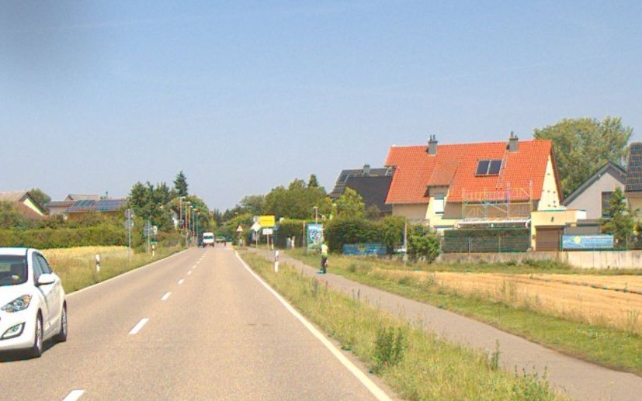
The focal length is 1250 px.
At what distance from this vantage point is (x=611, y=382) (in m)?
17.6

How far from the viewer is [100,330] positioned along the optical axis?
21.5m

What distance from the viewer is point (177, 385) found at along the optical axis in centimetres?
1304

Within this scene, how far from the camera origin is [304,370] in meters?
14.8

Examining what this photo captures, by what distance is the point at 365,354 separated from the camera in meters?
16.3

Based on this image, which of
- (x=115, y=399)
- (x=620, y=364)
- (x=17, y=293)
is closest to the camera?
(x=115, y=399)

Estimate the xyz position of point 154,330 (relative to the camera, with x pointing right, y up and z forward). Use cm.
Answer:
(-281, -210, 2100)

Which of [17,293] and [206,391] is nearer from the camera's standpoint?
[206,391]

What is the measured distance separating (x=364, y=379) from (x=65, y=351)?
5.50 m

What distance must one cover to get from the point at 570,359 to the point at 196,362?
795cm

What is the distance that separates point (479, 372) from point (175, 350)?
16.3 ft

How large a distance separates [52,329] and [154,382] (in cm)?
472

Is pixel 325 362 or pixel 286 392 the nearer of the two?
pixel 286 392

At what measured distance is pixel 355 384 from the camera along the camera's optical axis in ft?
43.9

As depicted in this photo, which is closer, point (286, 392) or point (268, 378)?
point (286, 392)

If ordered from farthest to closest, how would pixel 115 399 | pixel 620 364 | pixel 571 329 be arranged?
pixel 571 329 > pixel 620 364 > pixel 115 399

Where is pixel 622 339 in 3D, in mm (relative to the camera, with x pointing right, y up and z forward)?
(5481, -2415, 23117)

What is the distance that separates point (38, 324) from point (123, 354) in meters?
1.36

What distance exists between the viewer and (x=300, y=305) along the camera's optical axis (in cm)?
2881

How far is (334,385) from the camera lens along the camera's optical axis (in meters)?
13.3

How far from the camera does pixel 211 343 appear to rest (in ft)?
60.5

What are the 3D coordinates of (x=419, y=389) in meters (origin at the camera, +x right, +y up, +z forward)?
(0.94, -1.74, 12.10)

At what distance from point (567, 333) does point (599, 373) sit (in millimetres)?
6143
